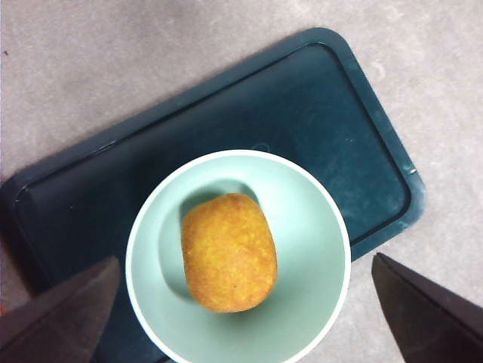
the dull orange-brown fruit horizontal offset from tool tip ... Left: 1.2 centimeters
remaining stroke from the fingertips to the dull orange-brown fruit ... 6.4 centimeters
